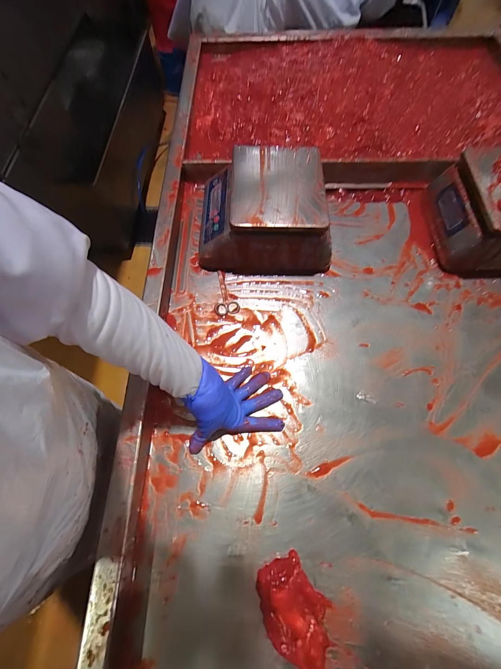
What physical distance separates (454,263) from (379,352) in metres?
0.271

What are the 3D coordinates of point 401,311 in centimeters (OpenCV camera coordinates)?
(31.6, -4.7, 59.4)

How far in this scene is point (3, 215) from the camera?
0.200 meters

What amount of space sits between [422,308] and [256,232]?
0.384 meters

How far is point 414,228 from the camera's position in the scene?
68.4cm

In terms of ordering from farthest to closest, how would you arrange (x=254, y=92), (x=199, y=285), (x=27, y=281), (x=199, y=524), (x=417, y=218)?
(x=254, y=92), (x=417, y=218), (x=199, y=285), (x=199, y=524), (x=27, y=281)

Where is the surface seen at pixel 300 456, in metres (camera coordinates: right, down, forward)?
(0.085, 0.206, 0.479)

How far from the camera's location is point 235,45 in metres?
0.931

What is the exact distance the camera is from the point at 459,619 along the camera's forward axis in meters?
0.399

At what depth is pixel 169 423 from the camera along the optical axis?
1.622 feet

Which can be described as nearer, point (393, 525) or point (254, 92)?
point (393, 525)

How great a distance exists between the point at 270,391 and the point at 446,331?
38.4cm

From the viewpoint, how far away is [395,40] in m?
0.933

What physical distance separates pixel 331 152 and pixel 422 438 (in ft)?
2.280

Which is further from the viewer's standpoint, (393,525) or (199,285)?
(199,285)

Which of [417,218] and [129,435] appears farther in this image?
[417,218]

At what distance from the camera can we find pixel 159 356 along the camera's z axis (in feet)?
1.089

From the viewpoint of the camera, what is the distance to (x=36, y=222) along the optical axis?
22.0cm

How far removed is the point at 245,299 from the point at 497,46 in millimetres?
1146

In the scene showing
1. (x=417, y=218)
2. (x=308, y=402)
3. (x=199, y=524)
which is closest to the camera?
(x=199, y=524)

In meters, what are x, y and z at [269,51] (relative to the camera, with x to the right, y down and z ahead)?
(0.062, -0.938, 0.938)

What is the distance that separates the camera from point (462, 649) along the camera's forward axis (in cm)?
38.7

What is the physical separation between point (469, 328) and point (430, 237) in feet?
0.746
